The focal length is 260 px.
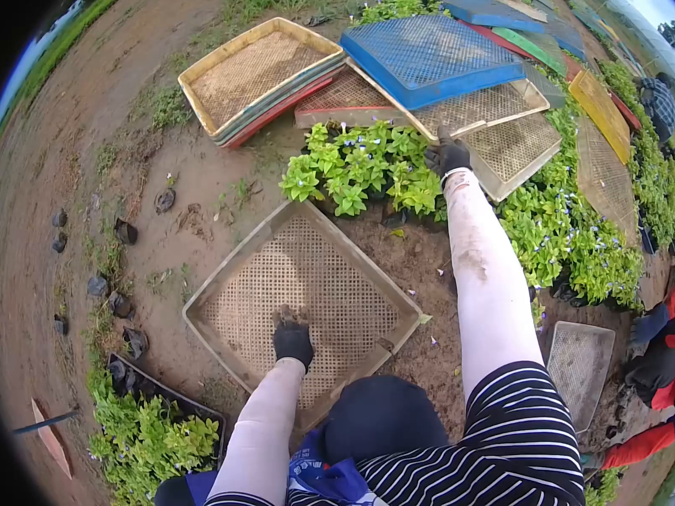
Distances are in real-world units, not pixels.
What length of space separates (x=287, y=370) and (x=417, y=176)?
479 mm

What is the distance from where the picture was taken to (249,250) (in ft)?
2.02

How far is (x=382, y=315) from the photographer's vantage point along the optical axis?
617mm

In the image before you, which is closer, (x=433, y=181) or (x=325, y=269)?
(x=433, y=181)

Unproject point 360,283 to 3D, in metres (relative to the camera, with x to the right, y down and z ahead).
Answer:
(0.055, 0.075, 0.631)

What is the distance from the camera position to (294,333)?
1.765 ft

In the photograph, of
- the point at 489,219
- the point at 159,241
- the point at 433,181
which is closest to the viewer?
the point at 489,219

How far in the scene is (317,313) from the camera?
0.63 meters

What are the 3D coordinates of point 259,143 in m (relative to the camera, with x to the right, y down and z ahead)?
(-0.237, -0.321, 0.698)

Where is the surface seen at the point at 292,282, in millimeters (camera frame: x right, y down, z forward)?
(-113, 72, 633)

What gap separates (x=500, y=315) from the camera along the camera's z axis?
0.23 metres

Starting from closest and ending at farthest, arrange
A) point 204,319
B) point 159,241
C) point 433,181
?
point 433,181, point 204,319, point 159,241

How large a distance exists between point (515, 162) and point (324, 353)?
0.69 m

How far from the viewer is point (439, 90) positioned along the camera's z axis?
487 mm

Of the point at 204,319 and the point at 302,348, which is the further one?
the point at 204,319

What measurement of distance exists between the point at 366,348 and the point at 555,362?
2.141 feet

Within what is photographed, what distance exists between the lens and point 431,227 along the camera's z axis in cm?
62.5

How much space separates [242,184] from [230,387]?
0.53 meters

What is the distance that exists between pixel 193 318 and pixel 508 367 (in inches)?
25.40

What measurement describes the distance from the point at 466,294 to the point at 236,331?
54.2cm

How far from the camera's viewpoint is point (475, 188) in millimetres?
353

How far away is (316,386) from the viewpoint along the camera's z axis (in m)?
0.59
